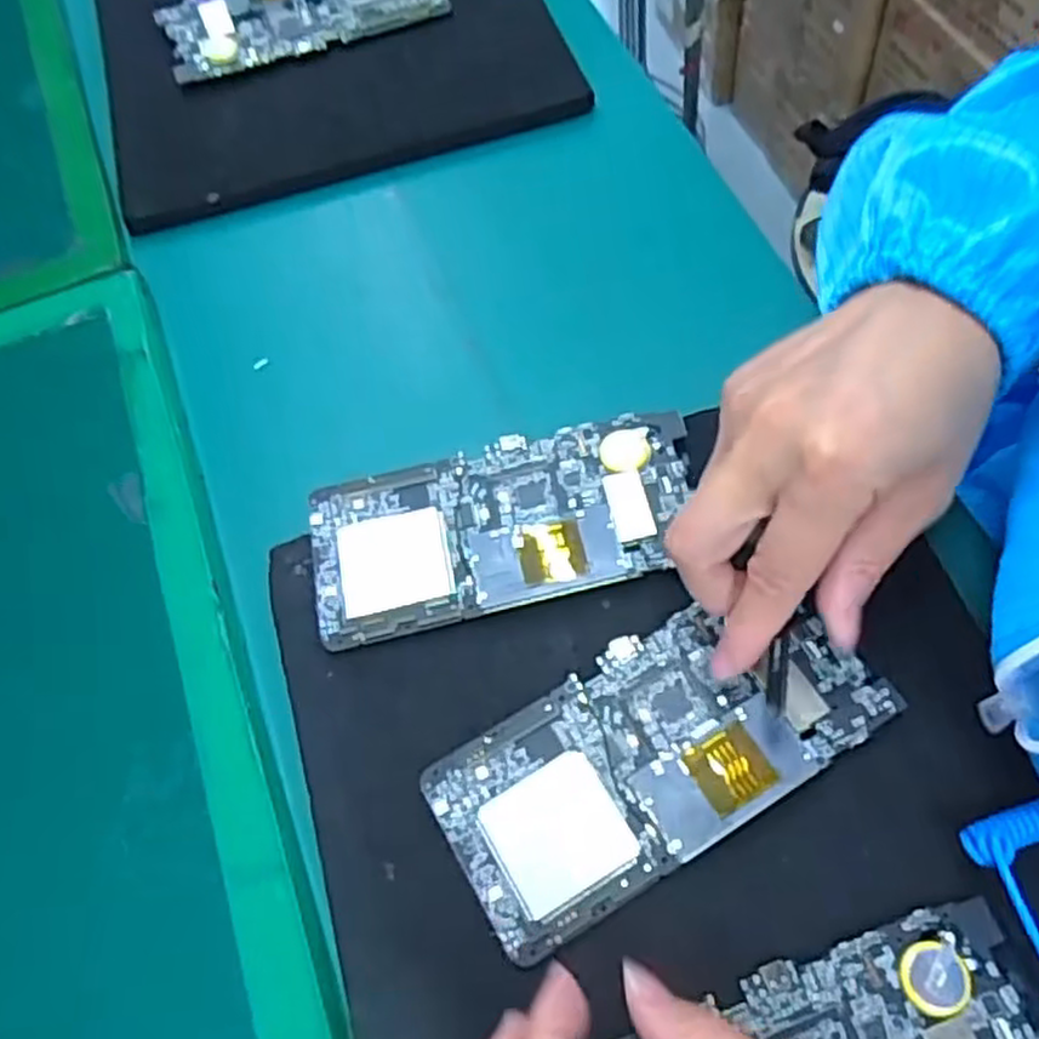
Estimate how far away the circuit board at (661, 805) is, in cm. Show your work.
Endpoints: (486, 918), (861, 660)
Real span ≈ 15.8 cm
Apparent span = √((861 - 486)² + (918 - 660)²) = 455 px
Focal length ≈ 880 px
Distance from the camera = focal length · real span / apparent span = 880 · 15.8 / 455 = 30.6 cm
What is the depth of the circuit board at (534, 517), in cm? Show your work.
Endpoints: (311, 557), (706, 460)
Real span ≈ 16.0 cm
Apparent span = √((706 - 311)² + (557 - 460)²) = 407 px
Distance from the camera = focal length · real span / apparent span = 880 · 16.0 / 407 = 34.6 cm
